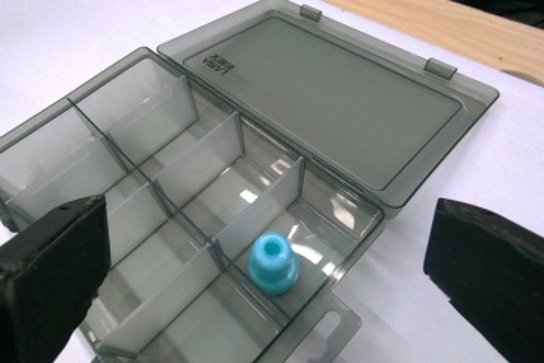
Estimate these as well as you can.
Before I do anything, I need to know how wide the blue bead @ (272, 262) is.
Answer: In reality, the blue bead @ (272, 262) is 2.4 centimeters wide.
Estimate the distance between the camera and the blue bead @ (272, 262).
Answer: From the lens, the blue bead @ (272, 262) is about 14.5 centimeters away.
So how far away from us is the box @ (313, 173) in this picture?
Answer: The distance between the lens and the box @ (313, 173) is 17.2 centimeters.
